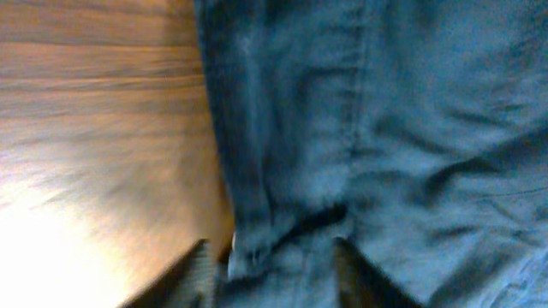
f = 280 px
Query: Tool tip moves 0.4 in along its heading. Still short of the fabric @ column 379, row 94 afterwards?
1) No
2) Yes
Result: 2) Yes
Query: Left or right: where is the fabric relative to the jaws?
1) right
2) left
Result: 1) right
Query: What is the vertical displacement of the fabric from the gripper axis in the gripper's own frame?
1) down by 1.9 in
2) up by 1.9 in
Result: 2) up by 1.9 in
